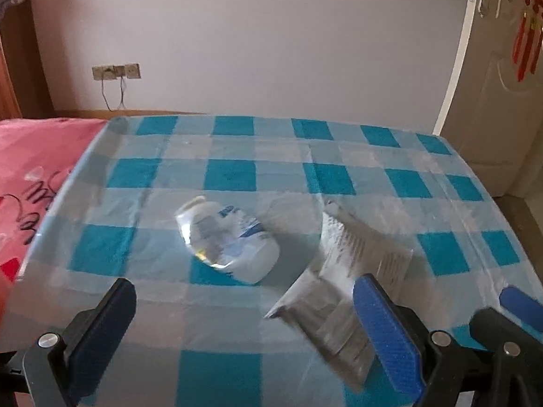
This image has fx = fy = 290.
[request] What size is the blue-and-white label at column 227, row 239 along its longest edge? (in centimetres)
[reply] 9.6 centimetres
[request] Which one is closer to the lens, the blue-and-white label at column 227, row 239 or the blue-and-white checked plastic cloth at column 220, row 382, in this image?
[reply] the blue-and-white checked plastic cloth
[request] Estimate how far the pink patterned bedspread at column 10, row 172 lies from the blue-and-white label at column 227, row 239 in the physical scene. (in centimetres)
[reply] 59.2 centimetres
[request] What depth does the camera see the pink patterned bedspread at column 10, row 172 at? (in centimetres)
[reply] 49.3 centimetres
